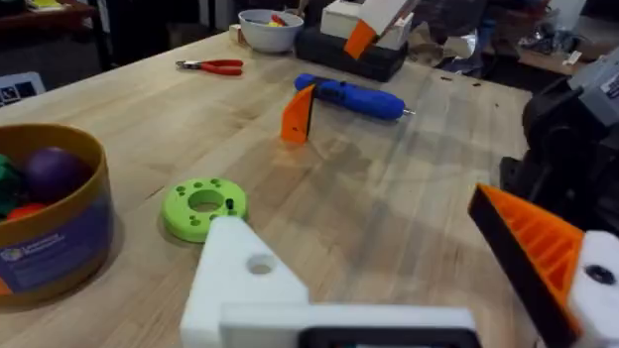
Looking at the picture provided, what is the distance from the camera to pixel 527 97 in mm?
819

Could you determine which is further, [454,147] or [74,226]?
[454,147]

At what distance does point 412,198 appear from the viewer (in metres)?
0.464

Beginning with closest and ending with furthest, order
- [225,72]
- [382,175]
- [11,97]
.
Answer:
[382,175], [225,72], [11,97]

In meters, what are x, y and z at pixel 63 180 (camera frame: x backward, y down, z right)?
(-0.302, 0.006, -0.206)

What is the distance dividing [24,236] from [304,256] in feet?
0.747

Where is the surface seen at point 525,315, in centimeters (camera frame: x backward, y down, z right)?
(-33.9, 13.3, 20.2)

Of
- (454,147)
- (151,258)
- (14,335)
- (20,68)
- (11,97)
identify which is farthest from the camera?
(20,68)

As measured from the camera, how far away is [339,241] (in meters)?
0.387

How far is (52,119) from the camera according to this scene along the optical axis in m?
0.518

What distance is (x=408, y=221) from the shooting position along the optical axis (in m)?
0.427

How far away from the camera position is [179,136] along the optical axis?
519mm

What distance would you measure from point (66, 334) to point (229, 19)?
9.106 ft

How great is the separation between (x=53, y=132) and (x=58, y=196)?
0.219 ft

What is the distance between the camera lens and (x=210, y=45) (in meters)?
0.863

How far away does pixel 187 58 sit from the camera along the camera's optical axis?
77.9 centimetres

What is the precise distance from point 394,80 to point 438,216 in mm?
452

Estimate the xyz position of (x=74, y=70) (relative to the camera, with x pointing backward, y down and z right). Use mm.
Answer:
(-2762, -791, -1801)

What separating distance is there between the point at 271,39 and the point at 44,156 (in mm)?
615

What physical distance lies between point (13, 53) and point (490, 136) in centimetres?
362.1

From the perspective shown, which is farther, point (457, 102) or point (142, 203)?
point (457, 102)

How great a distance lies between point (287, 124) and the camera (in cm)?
53.2
